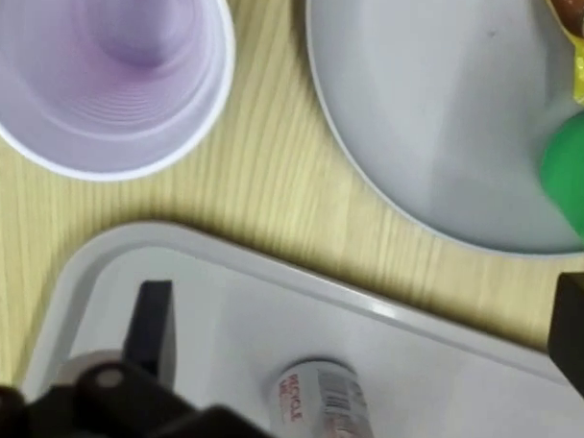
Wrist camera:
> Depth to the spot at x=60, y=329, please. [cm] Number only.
36.7
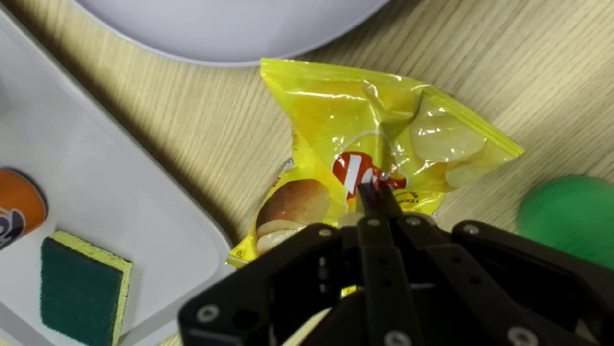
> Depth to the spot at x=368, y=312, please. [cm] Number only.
7.8
